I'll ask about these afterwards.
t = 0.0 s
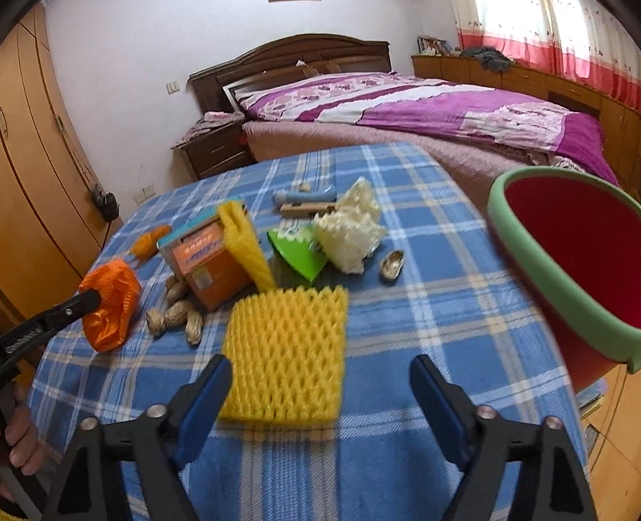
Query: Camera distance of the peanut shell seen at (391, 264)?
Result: 18.9 cm
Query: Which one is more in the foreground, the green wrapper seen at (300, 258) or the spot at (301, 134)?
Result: the green wrapper seen at (300, 258)
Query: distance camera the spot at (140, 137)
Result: 146.2 cm
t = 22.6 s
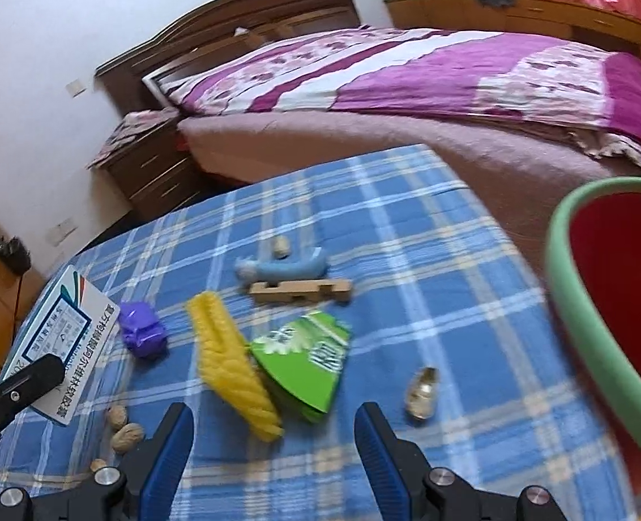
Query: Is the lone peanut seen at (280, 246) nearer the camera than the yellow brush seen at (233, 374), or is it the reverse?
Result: the yellow brush
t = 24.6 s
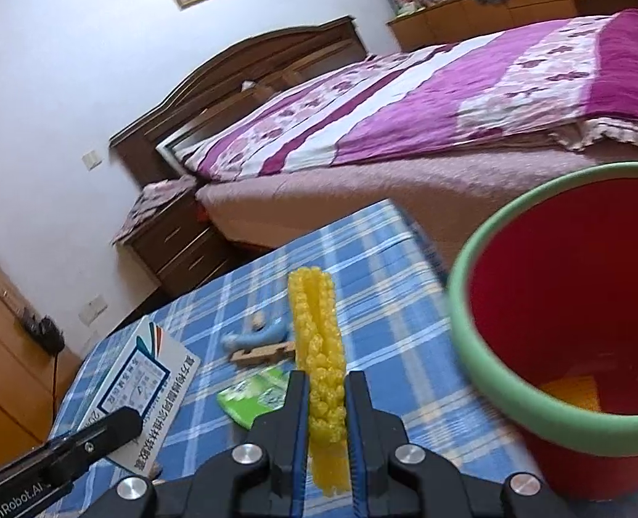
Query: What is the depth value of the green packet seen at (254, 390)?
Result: 27.8 cm
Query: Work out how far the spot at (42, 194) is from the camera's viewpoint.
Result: 164.4 cm
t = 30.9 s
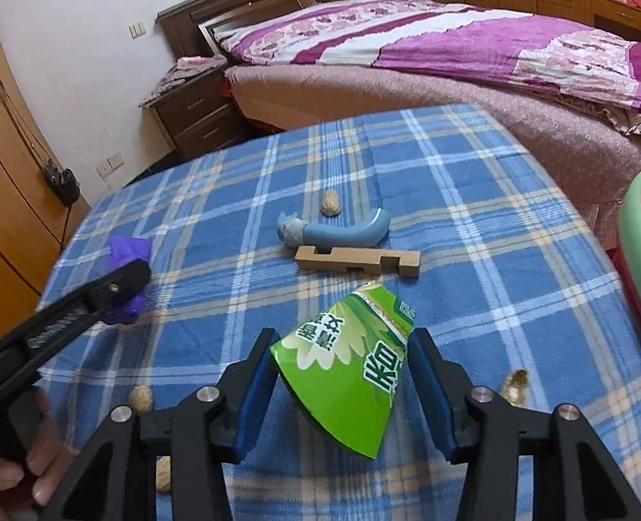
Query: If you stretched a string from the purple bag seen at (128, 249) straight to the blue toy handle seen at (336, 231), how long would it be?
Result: 15.2 cm
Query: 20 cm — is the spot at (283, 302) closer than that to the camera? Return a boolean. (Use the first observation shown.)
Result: true
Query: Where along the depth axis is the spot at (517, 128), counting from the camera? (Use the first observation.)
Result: 49.7 cm
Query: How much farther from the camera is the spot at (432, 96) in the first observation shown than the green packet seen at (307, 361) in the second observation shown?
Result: 97.6 cm
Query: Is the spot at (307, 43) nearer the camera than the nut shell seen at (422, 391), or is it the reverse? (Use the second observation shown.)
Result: the nut shell seen at (422, 391)
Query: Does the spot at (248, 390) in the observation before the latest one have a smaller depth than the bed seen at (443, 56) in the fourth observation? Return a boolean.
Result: true
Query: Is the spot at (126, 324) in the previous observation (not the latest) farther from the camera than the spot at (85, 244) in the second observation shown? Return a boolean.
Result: true
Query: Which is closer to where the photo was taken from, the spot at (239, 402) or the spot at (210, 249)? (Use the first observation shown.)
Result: the spot at (239, 402)
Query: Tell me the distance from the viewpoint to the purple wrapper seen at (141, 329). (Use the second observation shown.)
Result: 23.2 cm
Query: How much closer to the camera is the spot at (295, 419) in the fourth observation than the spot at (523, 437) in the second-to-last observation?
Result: 3.6 cm
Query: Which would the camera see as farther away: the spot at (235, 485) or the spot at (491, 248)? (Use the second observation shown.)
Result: the spot at (491, 248)
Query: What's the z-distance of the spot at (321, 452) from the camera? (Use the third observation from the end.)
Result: 15.8 cm
